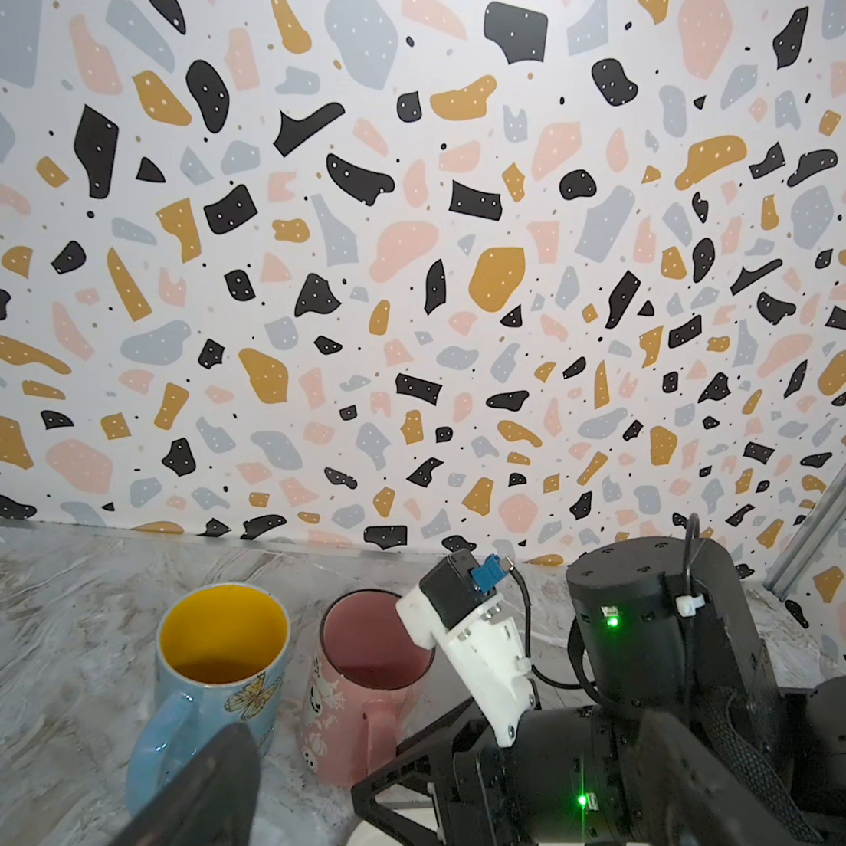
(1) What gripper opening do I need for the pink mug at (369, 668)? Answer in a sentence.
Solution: The span of the pink mug at (369, 668) from edge to edge is 7.7cm.
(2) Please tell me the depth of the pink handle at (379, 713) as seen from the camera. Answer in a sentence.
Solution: The depth of the pink handle at (379, 713) is 34.3cm.
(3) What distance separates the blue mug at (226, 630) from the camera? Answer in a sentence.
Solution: In this image, the depth of the blue mug at (226, 630) is roughly 39.0cm.
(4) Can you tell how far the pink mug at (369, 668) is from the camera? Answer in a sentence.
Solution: The z-distance from the camera to the pink mug at (369, 668) is 43.4cm.
